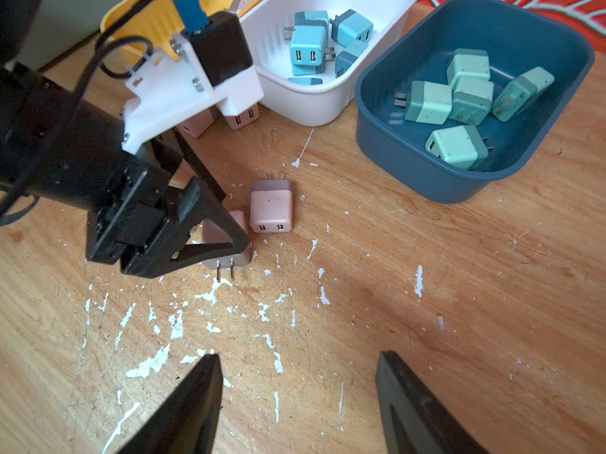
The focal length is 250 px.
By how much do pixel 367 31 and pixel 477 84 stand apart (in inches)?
6.46

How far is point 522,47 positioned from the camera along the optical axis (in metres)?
0.305

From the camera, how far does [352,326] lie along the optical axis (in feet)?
0.744

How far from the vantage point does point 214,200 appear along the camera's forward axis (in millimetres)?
174

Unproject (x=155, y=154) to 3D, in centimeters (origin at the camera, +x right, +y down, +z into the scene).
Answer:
(-9.1, -4.2, 15.6)

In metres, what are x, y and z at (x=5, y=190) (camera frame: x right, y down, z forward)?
(-0.150, -0.017, 0.125)

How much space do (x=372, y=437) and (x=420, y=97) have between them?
1.029ft

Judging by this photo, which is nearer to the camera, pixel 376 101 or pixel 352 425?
pixel 352 425

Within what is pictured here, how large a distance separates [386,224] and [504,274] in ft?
0.373

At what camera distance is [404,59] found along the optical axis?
0.303m

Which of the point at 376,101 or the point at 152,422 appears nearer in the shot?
the point at 152,422

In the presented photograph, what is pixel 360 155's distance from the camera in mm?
301

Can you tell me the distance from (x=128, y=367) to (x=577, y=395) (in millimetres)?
361

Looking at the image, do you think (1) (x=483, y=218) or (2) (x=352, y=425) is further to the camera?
(1) (x=483, y=218)

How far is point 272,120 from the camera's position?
0.326m

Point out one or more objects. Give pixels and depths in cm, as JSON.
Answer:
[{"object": "white-flecked wooden tabletop", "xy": [453, 294], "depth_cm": 23.5}]

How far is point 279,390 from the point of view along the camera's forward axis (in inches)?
8.22

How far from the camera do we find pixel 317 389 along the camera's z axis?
20.9 centimetres
